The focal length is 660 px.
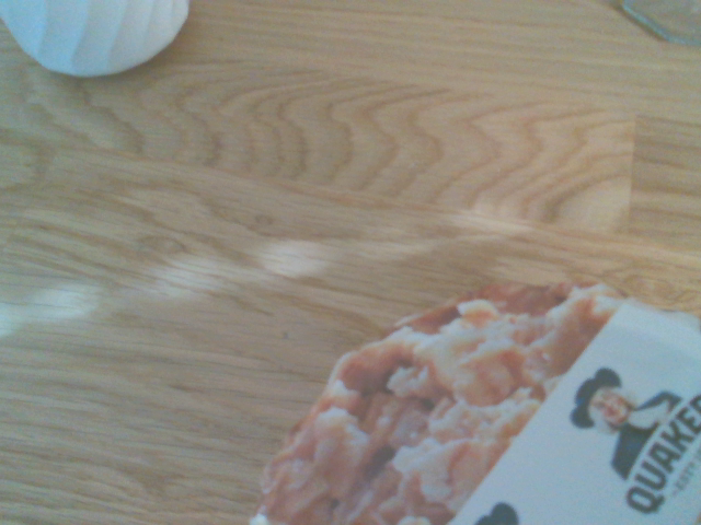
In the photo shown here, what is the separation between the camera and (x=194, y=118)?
0.924 feet

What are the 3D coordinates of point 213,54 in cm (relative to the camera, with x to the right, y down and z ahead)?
(-6.2, -9.1, 29.9)

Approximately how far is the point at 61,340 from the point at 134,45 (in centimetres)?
12.6

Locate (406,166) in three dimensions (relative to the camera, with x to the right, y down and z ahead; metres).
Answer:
(0.022, -0.036, 0.264)

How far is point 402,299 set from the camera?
238mm

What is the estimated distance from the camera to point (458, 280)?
0.24 metres

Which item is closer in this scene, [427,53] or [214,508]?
[214,508]

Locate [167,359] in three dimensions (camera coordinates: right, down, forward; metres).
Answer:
(-0.065, 0.036, 0.234)

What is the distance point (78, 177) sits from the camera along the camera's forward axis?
27.1 cm

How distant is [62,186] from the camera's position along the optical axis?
0.27 meters

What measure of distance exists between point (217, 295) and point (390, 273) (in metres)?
0.06

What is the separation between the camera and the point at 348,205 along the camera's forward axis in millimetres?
257

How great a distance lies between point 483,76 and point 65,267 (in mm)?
185

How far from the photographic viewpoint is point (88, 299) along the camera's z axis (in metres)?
0.24

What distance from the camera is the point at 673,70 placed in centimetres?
27.8

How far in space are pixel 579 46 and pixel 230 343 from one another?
19.3 centimetres

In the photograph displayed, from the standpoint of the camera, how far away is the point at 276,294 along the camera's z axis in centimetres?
24.1

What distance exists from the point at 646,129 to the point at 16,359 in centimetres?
25.2

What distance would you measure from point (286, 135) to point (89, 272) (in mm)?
94

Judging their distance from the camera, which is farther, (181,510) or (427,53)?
(427,53)
